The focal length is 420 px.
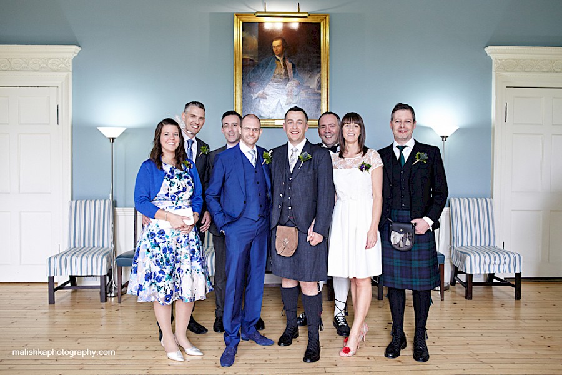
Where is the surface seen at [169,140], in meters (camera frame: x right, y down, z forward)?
(-0.76, -0.32, 2.88)

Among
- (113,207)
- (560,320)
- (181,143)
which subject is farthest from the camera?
(113,207)

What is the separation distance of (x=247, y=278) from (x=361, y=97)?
2.82 m

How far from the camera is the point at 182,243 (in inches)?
114

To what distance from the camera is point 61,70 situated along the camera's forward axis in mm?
4902

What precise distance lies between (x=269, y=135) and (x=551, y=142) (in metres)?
3.42

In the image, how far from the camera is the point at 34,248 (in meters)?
4.98

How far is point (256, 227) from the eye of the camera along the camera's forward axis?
9.93 ft

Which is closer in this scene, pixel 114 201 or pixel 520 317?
pixel 520 317

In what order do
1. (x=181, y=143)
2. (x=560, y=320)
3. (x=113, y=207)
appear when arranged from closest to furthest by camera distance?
(x=181, y=143), (x=560, y=320), (x=113, y=207)

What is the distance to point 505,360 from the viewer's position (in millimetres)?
2949

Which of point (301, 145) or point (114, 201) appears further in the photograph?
point (114, 201)

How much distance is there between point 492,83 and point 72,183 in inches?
201

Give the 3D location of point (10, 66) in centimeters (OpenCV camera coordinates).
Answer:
(-312, -140, 491)

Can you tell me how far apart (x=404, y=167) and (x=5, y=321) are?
3.60m

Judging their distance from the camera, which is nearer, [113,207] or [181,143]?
[181,143]

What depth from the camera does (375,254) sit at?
2.96 meters

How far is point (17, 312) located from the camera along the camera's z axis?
3977mm

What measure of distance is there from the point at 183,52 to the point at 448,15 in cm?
316

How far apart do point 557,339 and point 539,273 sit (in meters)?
2.07

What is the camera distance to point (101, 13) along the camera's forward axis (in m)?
4.92

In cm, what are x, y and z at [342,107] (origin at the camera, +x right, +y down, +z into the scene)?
(72, -94, 498)

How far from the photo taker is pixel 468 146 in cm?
508
